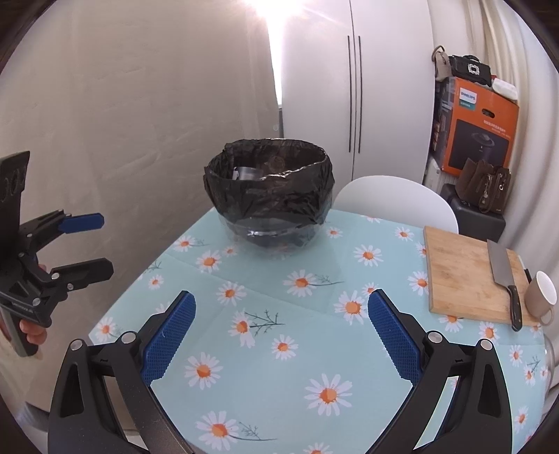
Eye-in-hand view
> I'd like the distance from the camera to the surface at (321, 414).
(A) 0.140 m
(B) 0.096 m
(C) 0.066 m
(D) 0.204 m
D
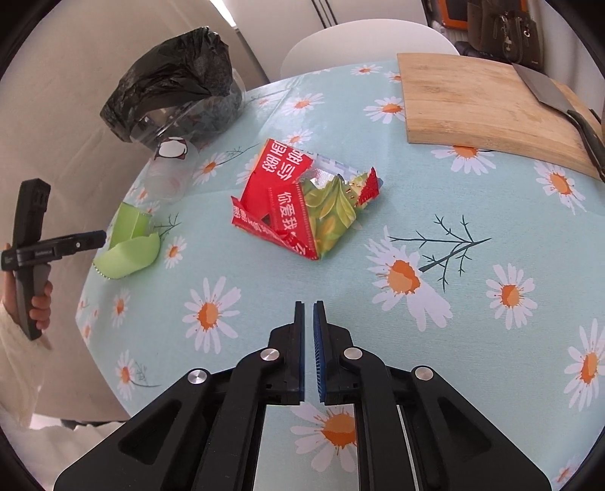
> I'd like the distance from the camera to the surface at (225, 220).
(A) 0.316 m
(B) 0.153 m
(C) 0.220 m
C
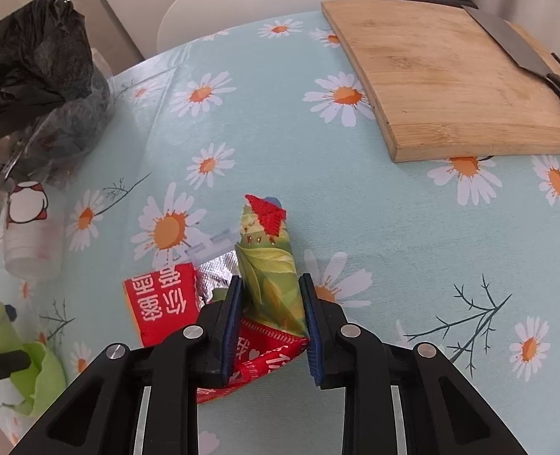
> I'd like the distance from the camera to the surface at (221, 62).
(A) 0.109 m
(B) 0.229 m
B
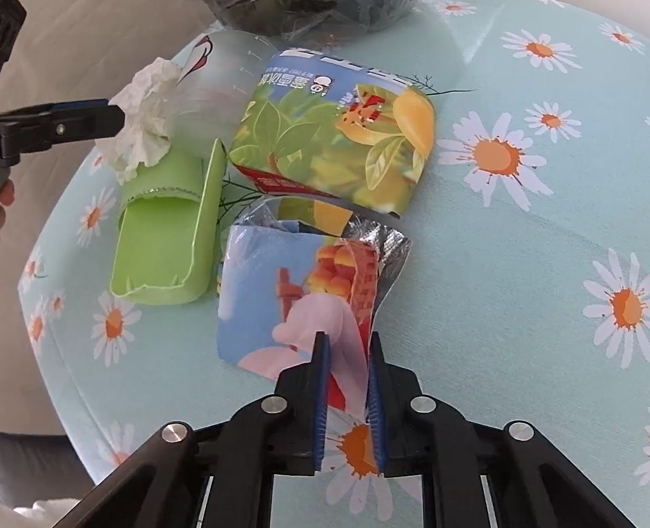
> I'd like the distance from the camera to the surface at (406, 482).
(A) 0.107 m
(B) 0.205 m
A
